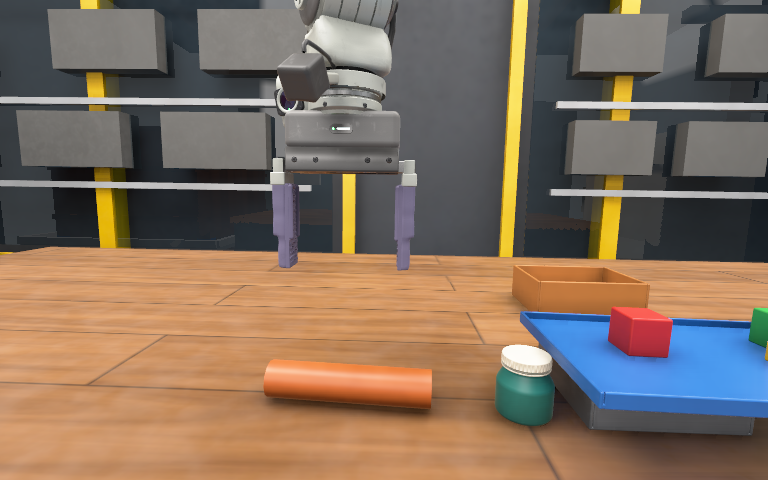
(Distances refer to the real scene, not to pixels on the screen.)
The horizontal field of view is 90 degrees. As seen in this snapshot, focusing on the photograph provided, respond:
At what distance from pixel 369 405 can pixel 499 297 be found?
456mm

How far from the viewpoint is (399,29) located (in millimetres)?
1876

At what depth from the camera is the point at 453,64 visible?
188.7cm

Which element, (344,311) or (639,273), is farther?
(639,273)

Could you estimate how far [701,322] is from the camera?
0.435m

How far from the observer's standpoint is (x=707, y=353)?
0.360 m

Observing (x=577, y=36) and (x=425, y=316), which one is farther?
(x=577, y=36)

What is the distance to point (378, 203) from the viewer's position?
6.532 feet

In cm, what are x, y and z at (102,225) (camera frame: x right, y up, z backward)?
(-142.7, 7.4, -194.9)

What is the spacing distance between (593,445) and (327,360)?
0.286 meters

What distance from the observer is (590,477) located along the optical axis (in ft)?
0.929

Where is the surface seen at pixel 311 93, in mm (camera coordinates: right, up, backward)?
(-46, 94, -246)

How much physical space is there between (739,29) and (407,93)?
1.454m

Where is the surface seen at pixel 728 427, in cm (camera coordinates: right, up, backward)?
(29.9, -16.3, -33.4)

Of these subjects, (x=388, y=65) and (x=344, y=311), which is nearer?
(x=388, y=65)

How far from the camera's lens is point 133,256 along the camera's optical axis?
112.4cm

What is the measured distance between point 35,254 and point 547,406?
4.642 ft

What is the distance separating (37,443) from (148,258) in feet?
2.909

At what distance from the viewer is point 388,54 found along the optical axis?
0.317 meters

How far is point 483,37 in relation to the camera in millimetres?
1866

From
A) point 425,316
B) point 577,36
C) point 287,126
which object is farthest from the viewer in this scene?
point 577,36

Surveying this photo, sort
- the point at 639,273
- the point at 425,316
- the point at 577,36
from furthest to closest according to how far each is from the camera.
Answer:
the point at 577,36, the point at 639,273, the point at 425,316

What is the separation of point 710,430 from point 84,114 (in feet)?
7.817
